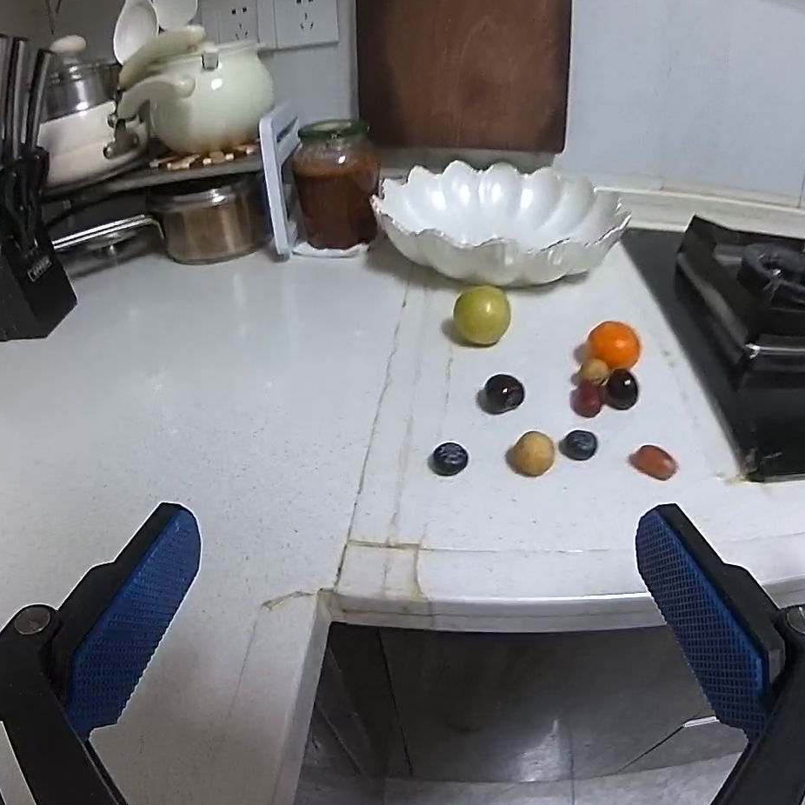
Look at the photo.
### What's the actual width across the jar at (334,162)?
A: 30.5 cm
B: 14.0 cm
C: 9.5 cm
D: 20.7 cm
C

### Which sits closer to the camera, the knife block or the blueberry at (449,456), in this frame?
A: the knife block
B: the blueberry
B

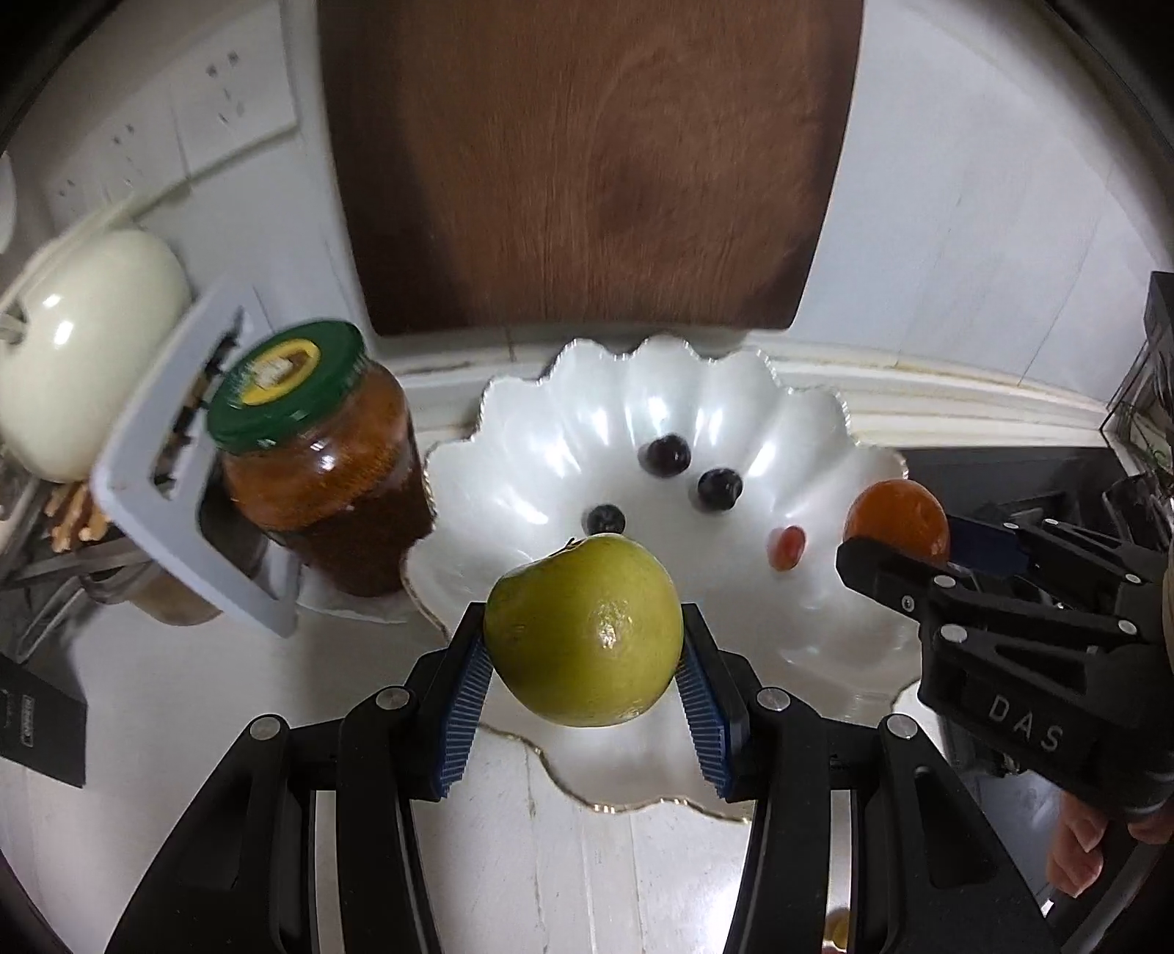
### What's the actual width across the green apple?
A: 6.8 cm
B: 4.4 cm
B

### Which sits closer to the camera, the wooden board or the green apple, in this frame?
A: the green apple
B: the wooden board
A

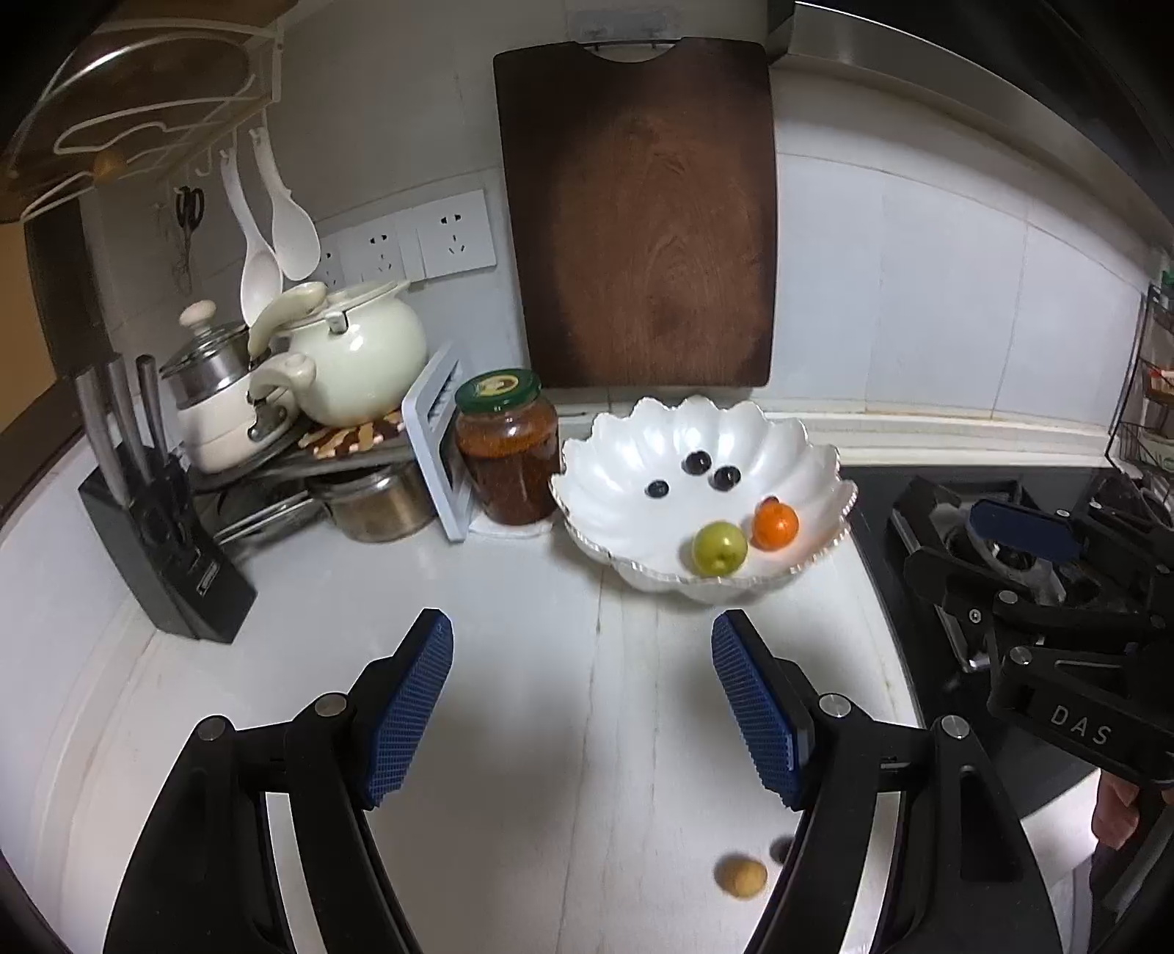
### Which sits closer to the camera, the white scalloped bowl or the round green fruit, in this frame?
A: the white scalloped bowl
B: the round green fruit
B

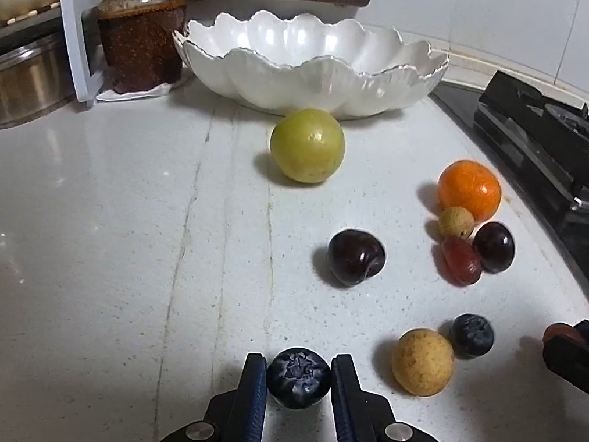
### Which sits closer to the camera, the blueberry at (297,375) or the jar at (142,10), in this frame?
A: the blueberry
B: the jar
A

